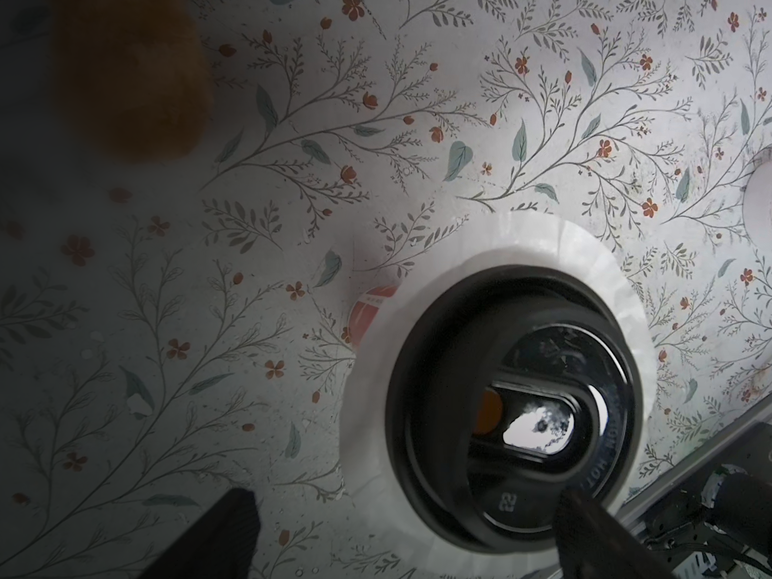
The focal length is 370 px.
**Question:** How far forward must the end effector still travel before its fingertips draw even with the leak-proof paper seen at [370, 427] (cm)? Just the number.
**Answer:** 2.2

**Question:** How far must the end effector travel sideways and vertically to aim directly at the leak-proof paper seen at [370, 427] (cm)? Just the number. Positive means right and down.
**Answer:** -1.4, -0.3

